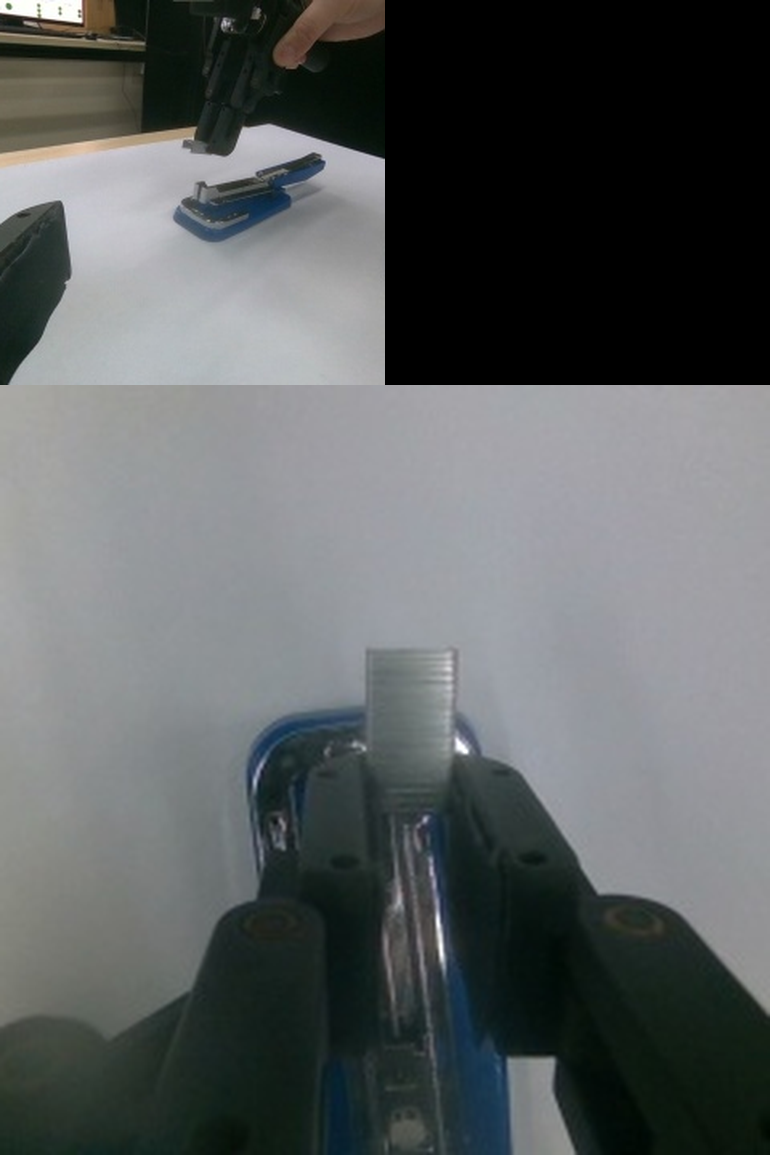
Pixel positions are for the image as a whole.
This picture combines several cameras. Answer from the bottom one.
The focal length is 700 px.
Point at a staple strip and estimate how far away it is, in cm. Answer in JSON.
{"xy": [412, 717], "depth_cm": 10.0}
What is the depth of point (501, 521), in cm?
17.4
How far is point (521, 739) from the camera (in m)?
0.18
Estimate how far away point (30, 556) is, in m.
0.18
